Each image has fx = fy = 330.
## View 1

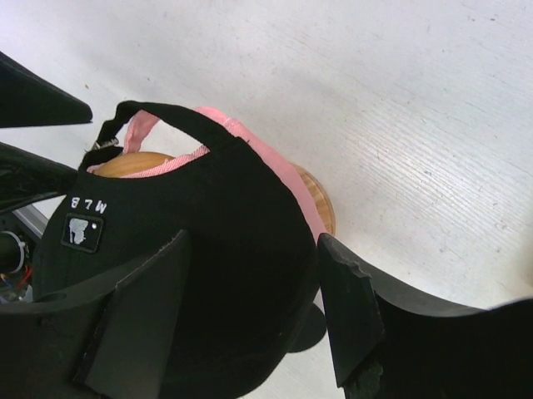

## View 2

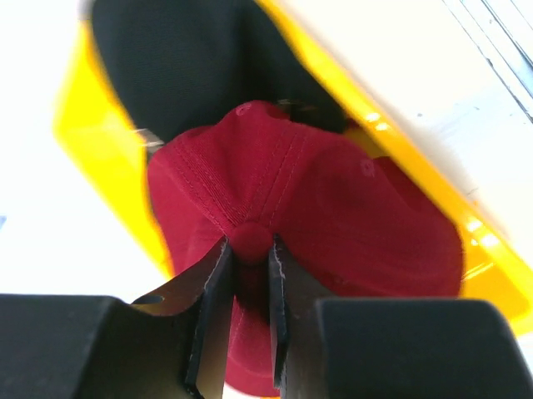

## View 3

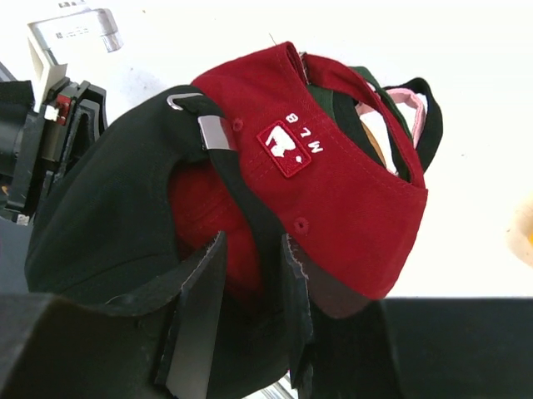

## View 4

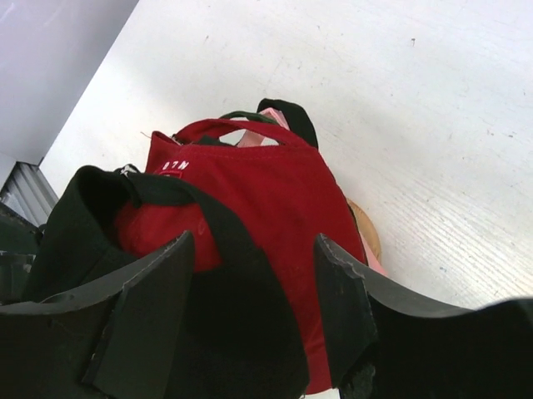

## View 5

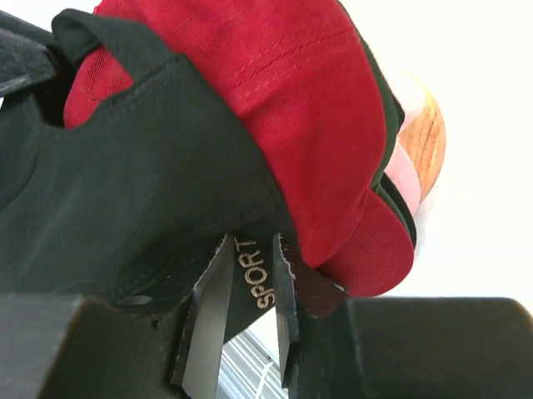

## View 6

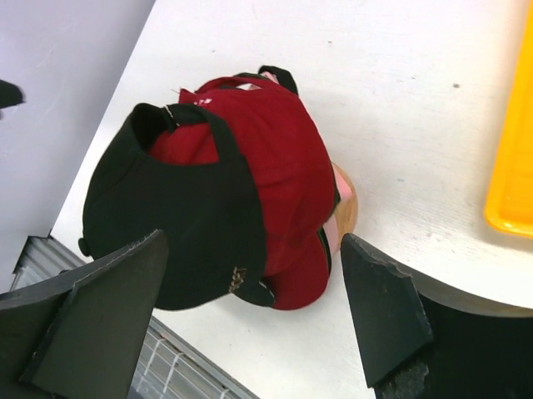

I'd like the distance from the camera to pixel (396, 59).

462 mm.

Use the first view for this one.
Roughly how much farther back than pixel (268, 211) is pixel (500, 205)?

137 mm.

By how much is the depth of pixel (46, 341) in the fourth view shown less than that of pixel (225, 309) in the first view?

105 mm.

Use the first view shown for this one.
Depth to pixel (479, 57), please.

296 mm.

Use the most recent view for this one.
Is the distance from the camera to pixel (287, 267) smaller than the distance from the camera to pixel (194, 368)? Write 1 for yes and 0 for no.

1

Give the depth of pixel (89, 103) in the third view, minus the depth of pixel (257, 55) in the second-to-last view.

96 mm.

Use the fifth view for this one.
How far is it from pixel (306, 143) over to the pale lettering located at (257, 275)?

72 mm.

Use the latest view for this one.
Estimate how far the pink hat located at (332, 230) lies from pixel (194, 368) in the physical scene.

314 mm.

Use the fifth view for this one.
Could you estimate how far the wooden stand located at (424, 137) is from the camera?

256 mm.

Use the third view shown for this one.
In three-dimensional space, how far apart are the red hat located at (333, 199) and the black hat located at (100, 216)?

116 mm.

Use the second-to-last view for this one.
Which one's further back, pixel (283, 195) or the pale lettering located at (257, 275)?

The pale lettering located at (257, 275).

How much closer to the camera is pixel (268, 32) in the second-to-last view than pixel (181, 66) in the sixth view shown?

563 mm.

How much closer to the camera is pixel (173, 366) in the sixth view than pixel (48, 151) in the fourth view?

164 mm.

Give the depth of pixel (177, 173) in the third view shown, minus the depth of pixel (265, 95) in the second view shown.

-38 mm.

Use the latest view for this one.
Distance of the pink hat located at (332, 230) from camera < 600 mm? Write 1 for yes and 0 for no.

1

